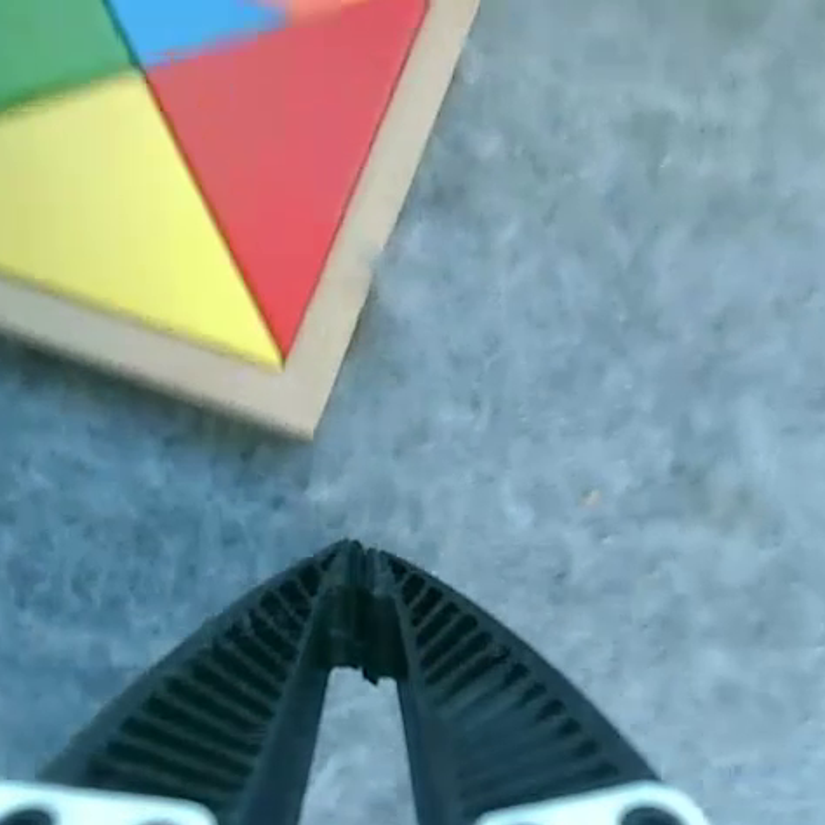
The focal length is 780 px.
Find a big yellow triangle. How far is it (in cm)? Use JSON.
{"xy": [70, 195], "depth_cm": 15.0}
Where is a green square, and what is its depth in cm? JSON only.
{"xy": [4, 53], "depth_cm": 15.4}
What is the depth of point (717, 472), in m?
0.166
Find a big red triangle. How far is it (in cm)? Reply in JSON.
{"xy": [275, 114], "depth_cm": 15.9}
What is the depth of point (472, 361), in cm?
16.4
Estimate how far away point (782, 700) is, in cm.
15.8
